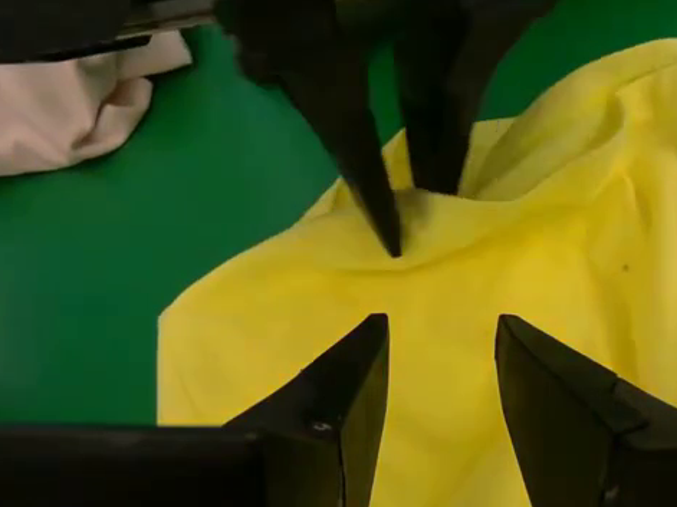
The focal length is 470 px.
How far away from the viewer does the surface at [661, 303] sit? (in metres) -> around 0.137 m
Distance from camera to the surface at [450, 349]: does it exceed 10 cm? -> yes
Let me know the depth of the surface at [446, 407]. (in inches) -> around 6.1 in
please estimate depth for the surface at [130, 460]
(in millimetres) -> around 37 mm
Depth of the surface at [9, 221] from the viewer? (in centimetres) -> around 29.7 cm
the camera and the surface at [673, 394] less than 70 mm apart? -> no
